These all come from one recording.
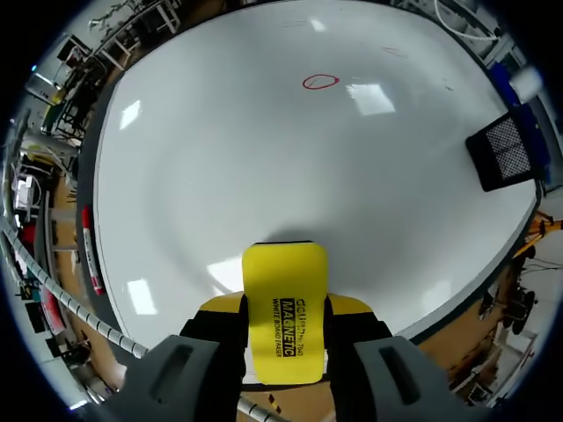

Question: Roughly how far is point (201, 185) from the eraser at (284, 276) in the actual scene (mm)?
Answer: 111mm

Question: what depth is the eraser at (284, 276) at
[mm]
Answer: 94mm

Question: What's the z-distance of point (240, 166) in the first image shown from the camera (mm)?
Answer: 150mm

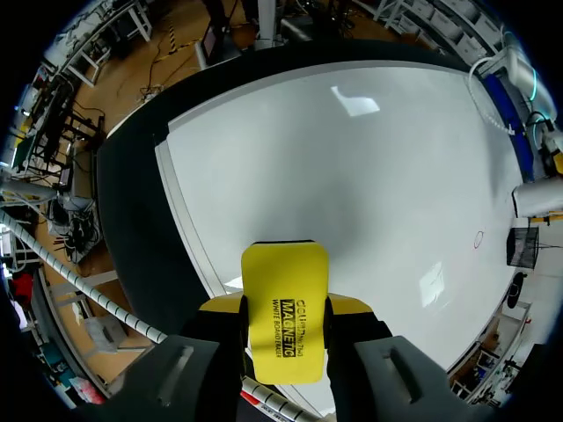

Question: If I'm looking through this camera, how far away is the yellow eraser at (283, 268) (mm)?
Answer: 93mm

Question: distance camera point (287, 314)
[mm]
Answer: 90mm

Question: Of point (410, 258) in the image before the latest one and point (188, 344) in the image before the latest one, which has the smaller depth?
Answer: point (188, 344) in the image before the latest one

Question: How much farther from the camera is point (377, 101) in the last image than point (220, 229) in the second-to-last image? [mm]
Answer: 26mm

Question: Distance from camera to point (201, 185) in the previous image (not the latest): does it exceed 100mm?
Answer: yes

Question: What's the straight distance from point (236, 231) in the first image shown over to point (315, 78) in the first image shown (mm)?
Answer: 172mm

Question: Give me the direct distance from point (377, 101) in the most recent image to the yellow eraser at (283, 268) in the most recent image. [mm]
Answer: 214mm

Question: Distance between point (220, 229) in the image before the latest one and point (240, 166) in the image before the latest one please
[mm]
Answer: 56mm

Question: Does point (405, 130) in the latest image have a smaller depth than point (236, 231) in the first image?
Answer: no

